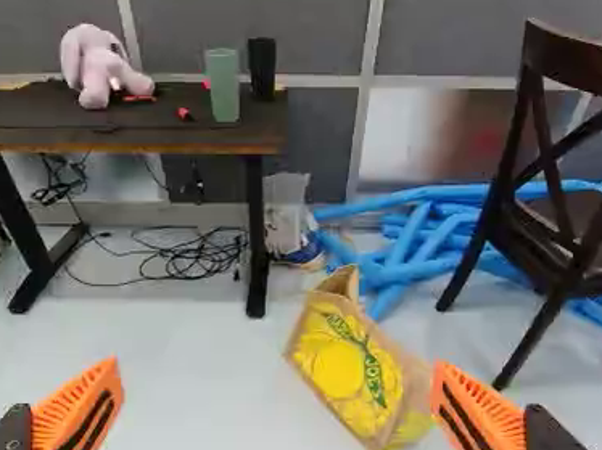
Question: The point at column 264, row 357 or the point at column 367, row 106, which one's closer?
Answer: point at column 264, row 357

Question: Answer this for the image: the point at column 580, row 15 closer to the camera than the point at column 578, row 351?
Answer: no

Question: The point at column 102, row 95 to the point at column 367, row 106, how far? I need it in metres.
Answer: 0.95

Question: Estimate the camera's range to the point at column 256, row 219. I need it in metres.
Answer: 1.32

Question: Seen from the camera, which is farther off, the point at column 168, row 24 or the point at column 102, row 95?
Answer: point at column 168, row 24

